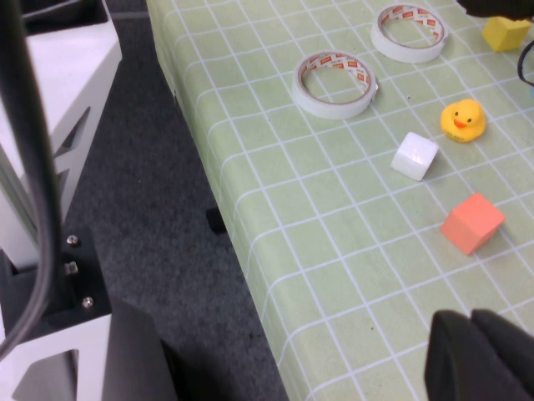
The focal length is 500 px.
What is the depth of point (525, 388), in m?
0.084
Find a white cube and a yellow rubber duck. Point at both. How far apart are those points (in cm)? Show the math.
White cube: at (415, 154), depth ≈ 51.0 cm
Yellow rubber duck: at (462, 117), depth ≈ 53.2 cm
Difference in the image plane ≈ 6.8 cm
Depth difference = 53.2 − 51.0 = 2.2 cm
Straight-line distance = √(difference in the image plane² + depth difference²) = √(6.8² + 2.2²) = 7.1 cm
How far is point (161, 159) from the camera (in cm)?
136.1
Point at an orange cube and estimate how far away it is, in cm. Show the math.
Position in the image: (473, 221)
Edge pixels: (453, 243), (491, 203)
Size in pixels = √((491 − 453)² + (243 − 203)²) = 55 px
Actual size ≈ 5.0 cm
Distance = focal length × actual size ÷ size in pixels = 500 × 5.0 ÷ 55 = 45.5 cm
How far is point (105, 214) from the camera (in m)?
1.267
